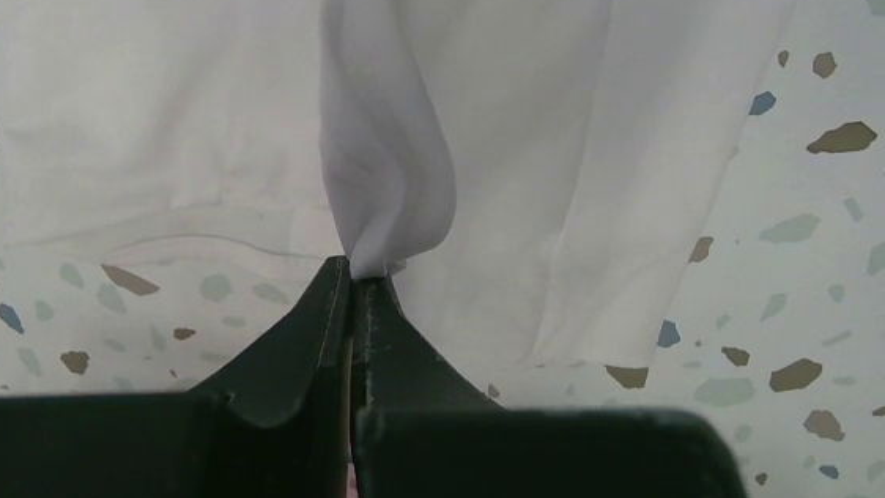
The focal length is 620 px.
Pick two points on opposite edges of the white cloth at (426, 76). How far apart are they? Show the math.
Real size ≈ 26.5 cm
Edge pixels: (3, 76), (758, 76)
Size in pixels = 758 - 3 = 755 px
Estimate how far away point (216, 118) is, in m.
0.228
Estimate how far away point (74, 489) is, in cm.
3.1
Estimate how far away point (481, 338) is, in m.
0.243
